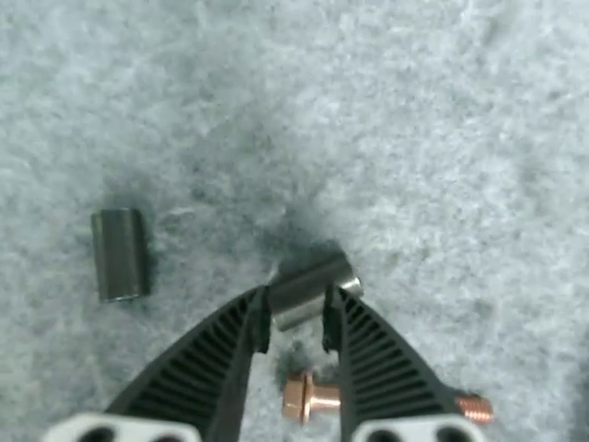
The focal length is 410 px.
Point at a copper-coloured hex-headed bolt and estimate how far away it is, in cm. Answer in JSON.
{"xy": [306, 396], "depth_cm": 14.0}
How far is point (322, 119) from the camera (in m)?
0.167
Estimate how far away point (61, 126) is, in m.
0.171
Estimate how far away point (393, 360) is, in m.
0.094
